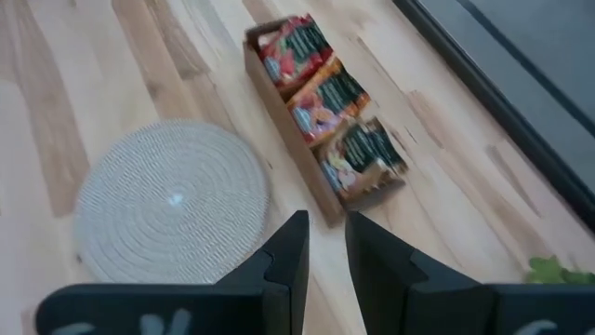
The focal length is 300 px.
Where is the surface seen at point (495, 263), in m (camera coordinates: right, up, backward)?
(0.220, -0.105, -0.334)

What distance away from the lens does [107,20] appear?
1.364 ft

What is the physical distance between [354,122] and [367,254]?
21.7 cm

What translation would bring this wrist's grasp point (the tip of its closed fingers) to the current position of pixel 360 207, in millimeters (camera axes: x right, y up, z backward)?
(48, -18, -175)

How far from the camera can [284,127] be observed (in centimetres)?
34.8

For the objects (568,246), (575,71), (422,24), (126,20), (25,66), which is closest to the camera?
(568,246)

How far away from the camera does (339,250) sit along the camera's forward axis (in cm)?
32.3

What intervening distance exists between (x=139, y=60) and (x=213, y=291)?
441mm

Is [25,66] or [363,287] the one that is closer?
[363,287]

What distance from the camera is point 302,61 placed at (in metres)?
0.34

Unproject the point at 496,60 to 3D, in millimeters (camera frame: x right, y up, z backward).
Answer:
(1093, 599, -1645)

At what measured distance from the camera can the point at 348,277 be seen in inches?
12.31

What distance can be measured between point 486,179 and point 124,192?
0.43 metres

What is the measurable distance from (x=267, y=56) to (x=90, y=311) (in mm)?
364

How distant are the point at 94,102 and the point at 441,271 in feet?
1.38

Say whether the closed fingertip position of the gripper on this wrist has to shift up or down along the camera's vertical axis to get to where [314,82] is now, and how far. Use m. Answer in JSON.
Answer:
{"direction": "up", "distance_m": 0.115}

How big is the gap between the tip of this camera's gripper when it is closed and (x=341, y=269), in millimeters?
226

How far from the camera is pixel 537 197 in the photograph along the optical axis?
372 millimetres

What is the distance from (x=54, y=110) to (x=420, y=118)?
45.6cm

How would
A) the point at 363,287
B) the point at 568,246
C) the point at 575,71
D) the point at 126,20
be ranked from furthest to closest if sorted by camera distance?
the point at 575,71, the point at 126,20, the point at 568,246, the point at 363,287

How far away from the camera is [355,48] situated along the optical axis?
440 mm

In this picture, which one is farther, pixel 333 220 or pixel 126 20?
pixel 126 20

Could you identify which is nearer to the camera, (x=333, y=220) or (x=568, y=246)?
(x=333, y=220)

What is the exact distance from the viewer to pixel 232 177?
0.34m

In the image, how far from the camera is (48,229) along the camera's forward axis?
30.2cm

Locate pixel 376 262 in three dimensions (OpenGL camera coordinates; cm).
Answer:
(1.9, -2.3, -7.4)

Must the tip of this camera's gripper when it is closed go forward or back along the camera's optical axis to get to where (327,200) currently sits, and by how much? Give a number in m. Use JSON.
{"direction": "forward", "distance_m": 0.197}
